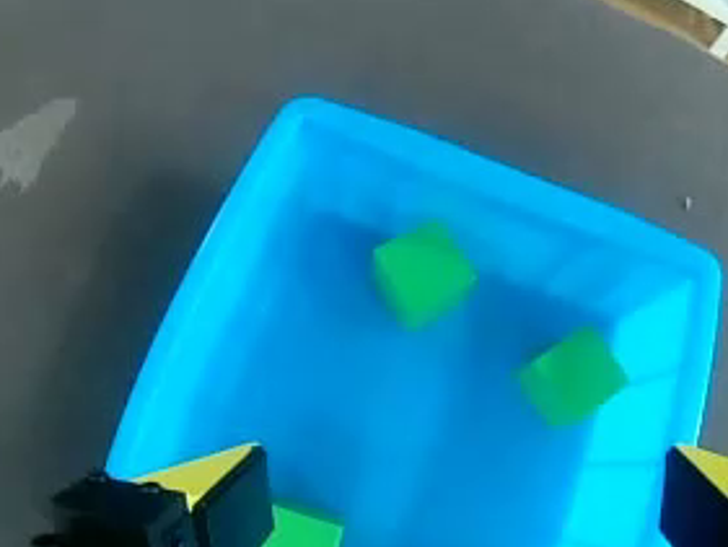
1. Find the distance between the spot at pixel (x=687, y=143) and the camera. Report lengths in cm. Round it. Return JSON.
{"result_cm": 27}
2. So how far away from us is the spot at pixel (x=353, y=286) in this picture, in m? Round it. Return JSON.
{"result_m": 0.23}
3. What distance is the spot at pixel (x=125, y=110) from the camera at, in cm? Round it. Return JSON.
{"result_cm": 28}
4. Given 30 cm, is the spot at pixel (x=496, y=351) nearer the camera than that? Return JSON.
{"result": true}
